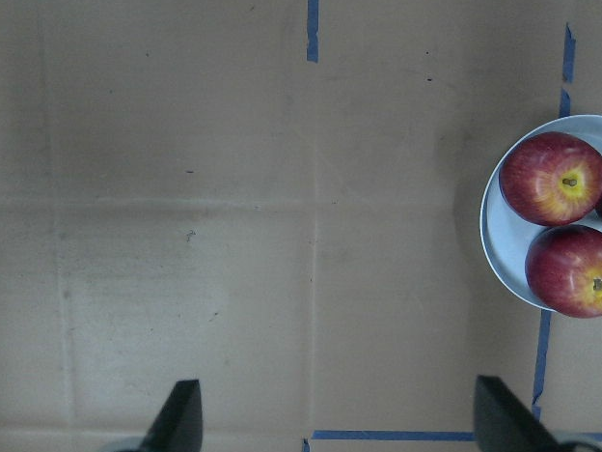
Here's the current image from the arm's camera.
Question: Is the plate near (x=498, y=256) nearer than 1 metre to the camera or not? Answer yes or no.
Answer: yes

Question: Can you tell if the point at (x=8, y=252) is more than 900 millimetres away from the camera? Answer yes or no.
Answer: no

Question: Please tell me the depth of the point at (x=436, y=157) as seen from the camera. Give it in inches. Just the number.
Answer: 16.6

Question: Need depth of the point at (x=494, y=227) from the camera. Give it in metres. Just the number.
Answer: 0.421

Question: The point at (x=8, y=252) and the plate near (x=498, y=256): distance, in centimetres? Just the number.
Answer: 47.3

